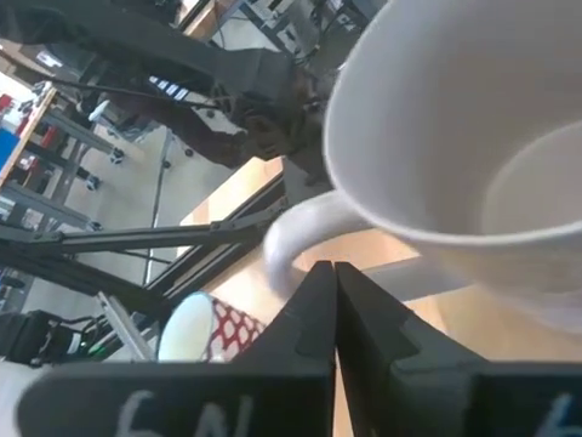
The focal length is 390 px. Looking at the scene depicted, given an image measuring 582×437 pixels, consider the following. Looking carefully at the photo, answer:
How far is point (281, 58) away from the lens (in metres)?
0.401

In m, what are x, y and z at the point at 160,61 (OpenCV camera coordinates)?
(-0.119, -0.144, 0.360)

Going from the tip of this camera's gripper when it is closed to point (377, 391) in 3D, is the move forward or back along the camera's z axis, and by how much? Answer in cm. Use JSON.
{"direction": "back", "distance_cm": 4.0}

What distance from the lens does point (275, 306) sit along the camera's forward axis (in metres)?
0.464

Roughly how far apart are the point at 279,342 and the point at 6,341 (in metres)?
0.762

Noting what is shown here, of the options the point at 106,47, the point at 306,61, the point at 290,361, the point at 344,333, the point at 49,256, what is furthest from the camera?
the point at 306,61

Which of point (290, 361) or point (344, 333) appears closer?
point (290, 361)

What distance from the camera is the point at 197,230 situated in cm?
53.5

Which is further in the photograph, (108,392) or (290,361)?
(290,361)

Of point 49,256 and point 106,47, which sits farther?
point 49,256

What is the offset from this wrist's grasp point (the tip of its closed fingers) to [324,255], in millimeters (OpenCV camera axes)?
(25, 23, 333)

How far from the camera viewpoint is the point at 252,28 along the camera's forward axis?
8.296ft

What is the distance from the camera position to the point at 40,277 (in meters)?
0.528

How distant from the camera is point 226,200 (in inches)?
25.68

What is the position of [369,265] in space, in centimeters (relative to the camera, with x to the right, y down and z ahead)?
(7.8, 4.7, 38.8)

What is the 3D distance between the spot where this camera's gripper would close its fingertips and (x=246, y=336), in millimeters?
279

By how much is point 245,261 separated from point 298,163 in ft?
0.559

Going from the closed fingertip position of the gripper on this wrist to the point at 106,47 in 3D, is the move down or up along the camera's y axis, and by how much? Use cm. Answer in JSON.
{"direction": "up", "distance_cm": 17.2}

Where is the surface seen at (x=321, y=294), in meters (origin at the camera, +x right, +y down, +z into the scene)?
(0.007, 0.016, 0.082)

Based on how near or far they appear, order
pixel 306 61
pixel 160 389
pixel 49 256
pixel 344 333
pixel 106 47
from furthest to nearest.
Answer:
pixel 306 61 > pixel 49 256 > pixel 106 47 > pixel 344 333 > pixel 160 389

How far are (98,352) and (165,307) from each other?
0.645 ft

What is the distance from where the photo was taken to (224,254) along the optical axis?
1.857 feet

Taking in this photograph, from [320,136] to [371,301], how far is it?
14.78 inches

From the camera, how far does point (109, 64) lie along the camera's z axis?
0.370 meters

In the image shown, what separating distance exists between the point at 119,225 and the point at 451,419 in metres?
3.951

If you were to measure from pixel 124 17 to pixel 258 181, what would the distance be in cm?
29.5

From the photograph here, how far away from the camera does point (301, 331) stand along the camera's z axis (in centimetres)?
6.6
